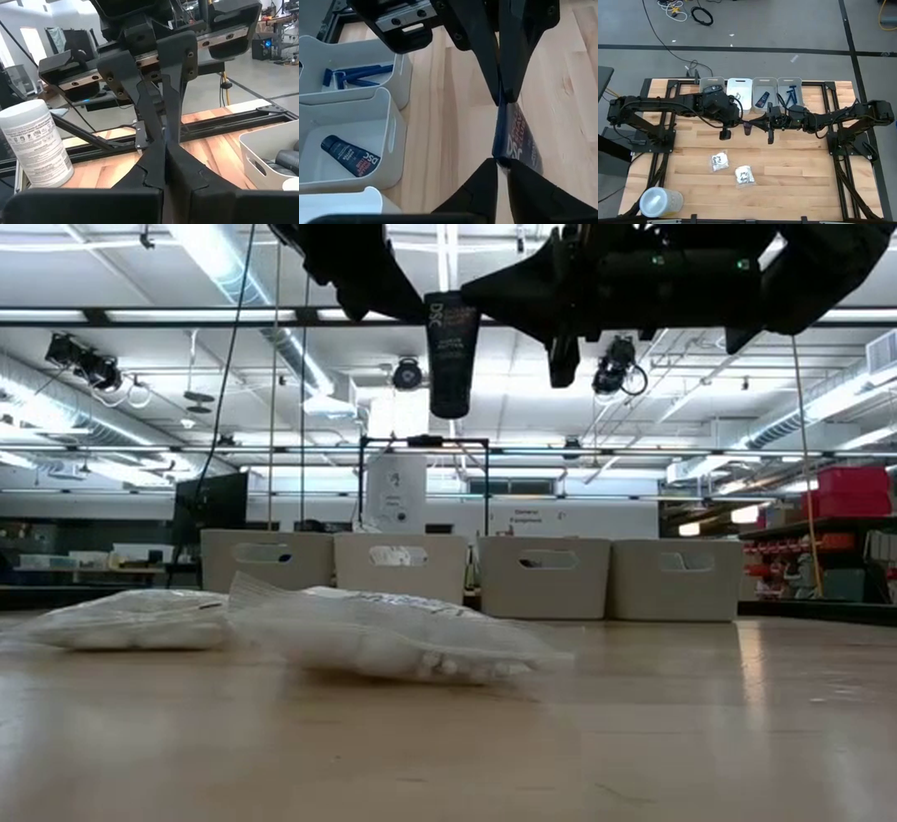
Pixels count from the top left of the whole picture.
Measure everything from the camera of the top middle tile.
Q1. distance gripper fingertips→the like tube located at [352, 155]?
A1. About 330 millimetres.

